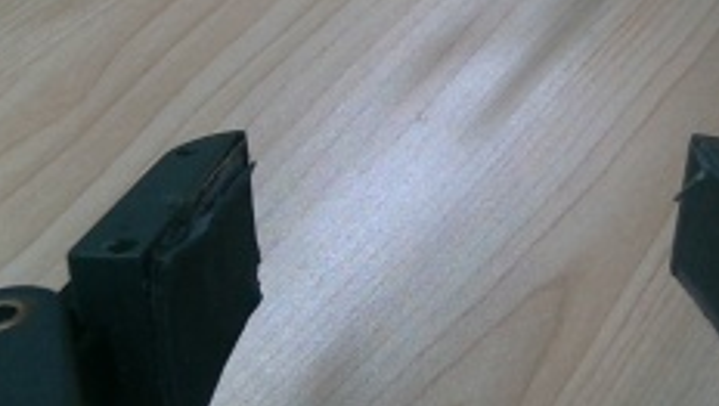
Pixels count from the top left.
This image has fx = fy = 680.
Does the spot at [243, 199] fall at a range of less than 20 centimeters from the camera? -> yep
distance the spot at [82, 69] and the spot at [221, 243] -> ~11.2 centimeters
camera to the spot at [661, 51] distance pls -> ~18.1 centimeters
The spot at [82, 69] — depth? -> ~18.4 centimeters
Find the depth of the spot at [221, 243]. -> ~9.5 centimeters
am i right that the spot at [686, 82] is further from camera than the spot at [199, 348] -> yep
